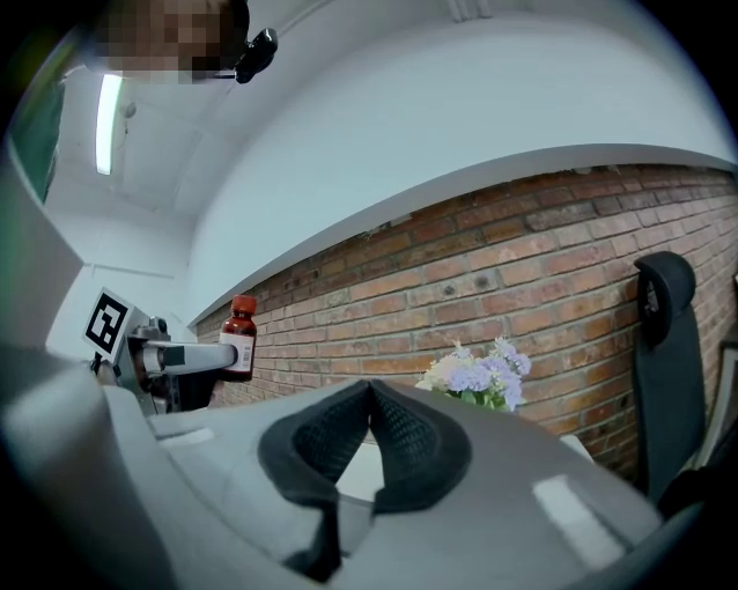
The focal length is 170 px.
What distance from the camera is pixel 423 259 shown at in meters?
0.47

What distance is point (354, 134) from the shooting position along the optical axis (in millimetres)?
446

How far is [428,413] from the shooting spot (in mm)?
65

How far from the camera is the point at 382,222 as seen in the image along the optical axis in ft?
1.58

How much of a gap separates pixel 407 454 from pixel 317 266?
66.9 centimetres

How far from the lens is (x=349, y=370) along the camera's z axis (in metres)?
0.55

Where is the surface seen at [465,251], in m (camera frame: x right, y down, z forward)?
(0.252, -0.113, 0.415)

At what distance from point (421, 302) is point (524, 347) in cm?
28.5

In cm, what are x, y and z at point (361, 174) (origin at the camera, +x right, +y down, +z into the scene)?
(-2.1, -32.6, 41.5)

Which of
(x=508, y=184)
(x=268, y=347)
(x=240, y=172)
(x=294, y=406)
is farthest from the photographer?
(x=240, y=172)

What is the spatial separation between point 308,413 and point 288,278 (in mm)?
782

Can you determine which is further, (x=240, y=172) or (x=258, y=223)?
(x=240, y=172)

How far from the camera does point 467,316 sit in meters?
0.40

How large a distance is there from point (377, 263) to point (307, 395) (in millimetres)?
484

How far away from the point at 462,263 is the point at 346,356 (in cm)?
45.3

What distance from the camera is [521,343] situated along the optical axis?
329 mm

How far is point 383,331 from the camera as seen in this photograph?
508 millimetres

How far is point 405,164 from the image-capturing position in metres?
0.36

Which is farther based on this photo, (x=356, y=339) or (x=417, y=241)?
(x=356, y=339)

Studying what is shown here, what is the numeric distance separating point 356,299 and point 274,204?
0.52m

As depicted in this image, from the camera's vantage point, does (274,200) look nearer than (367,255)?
No

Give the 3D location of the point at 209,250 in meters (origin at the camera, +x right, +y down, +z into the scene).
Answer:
(-1.310, -0.363, 1.122)

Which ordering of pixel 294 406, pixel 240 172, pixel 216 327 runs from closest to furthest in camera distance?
pixel 294 406, pixel 240 172, pixel 216 327
